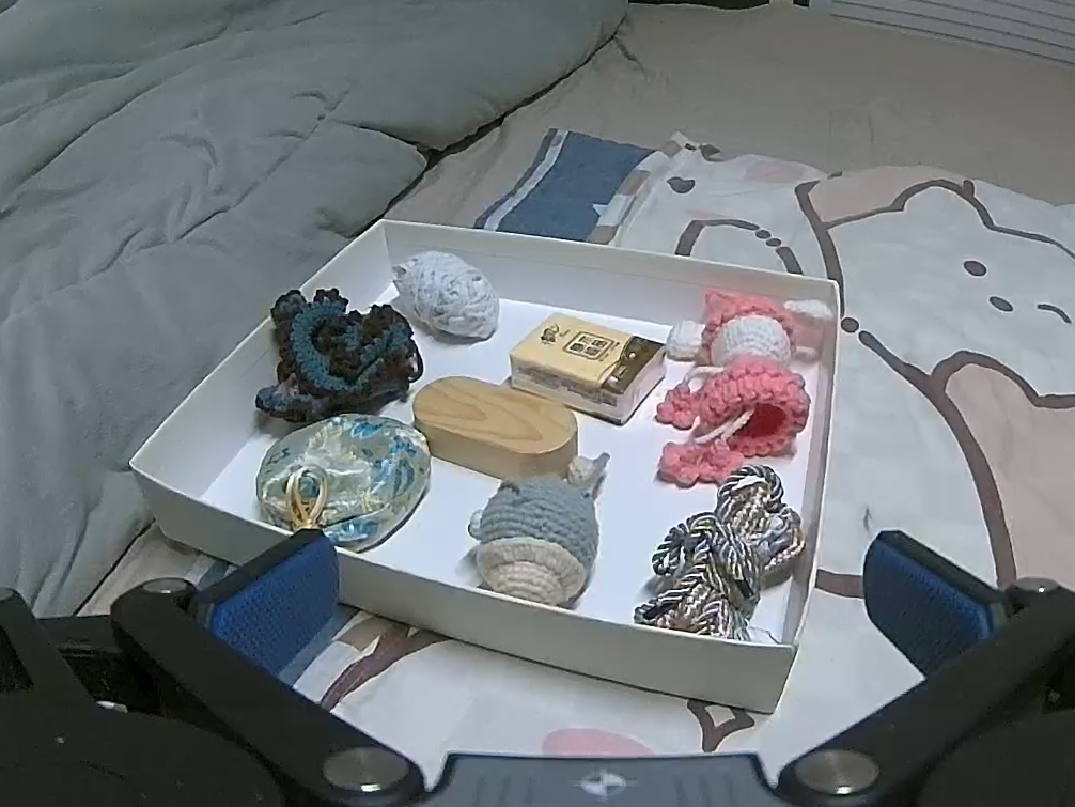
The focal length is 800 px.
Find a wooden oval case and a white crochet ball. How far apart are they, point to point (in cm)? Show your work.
Wooden oval case: at (496, 433), depth ~ 38.7 cm
White crochet ball: at (448, 296), depth ~ 46.7 cm
Gap in the image plane ~ 8.3 cm
Depth gap = 46.7 - 38.7 = 8.0 cm
Total distance = sqrt(gap in the image plane**2 + depth gap**2) = sqrt(8.3**2 + 8.0**2) = 11.5 cm
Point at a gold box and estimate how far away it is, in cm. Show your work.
Position in the image: (587, 369)
Edge pixels: (517, 343), (653, 387)
Span in the image = sqrt((653 - 517)**2 + (387 - 343)**2) = 143 px
Actual span ~ 7.8 cm
Depth = focal length * actual span / span in the image = 800 * 7.8 / 143 = 43.6 cm
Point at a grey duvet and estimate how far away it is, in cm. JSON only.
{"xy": [122, 107], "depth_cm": 52.6}
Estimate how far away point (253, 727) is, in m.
0.064
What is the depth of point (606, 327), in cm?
45.5
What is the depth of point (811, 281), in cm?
46.3
